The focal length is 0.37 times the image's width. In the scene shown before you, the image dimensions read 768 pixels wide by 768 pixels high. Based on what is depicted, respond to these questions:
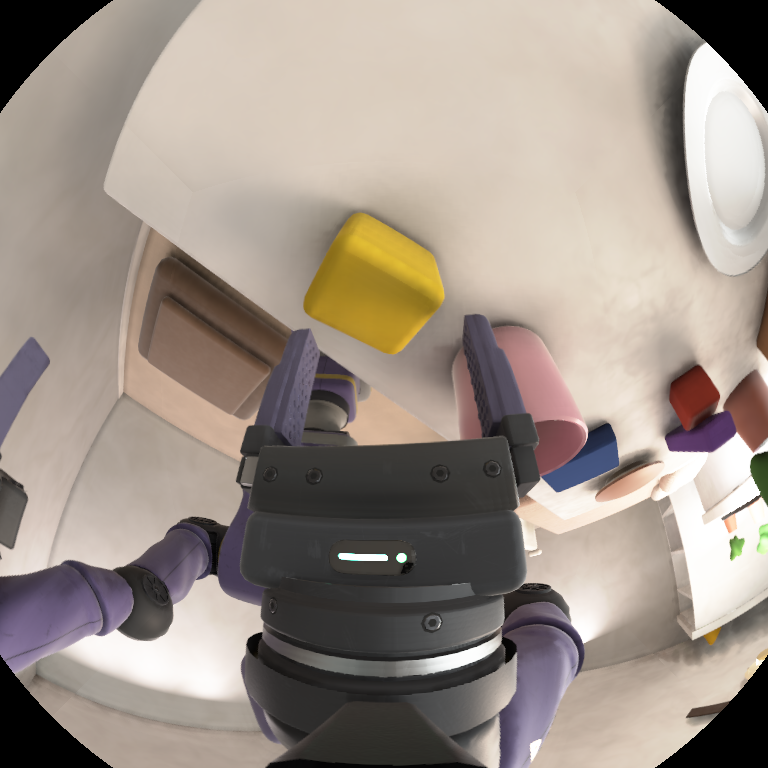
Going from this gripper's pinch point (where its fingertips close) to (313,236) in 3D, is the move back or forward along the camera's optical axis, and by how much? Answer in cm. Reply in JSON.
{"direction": "forward", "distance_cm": 3.1}

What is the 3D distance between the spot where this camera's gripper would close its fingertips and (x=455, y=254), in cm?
8.3

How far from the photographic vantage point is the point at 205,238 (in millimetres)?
154

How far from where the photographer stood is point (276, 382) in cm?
10.5

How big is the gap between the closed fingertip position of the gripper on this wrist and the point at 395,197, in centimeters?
8.6

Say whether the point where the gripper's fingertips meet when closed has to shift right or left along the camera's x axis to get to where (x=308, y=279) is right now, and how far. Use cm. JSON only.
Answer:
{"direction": "left", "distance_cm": 5.4}

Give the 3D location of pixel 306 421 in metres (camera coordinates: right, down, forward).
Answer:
(-0.160, 0.078, 0.568)

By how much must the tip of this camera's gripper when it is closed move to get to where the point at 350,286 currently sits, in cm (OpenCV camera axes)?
(-1.7, -2.1, -0.6)

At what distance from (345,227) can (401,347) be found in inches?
2.69

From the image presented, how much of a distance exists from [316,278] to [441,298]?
5.9 centimetres

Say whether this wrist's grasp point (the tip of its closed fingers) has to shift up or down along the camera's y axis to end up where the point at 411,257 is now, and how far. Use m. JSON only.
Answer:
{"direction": "up", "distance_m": 0.039}

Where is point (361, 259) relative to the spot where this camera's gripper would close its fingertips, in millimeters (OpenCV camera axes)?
(-11, -30, -16)

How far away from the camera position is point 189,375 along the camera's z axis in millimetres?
1356

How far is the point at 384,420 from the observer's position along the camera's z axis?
74.39 inches

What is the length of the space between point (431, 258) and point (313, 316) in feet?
0.243

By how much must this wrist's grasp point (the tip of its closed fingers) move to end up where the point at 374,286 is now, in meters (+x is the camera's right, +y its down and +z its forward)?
(-0.006, -0.021, -0.007)

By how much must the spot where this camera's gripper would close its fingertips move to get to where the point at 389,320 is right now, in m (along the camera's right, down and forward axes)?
(0.001, -0.008, 0.007)

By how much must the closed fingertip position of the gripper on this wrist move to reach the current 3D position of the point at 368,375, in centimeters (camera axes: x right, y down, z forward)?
(-1.5, 1.6, 12.0)

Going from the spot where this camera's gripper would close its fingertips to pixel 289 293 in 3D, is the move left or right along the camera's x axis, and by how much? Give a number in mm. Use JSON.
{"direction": "left", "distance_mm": 70}

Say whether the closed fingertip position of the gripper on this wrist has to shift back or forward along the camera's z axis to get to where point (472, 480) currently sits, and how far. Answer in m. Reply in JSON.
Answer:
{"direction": "back", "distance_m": 0.066}
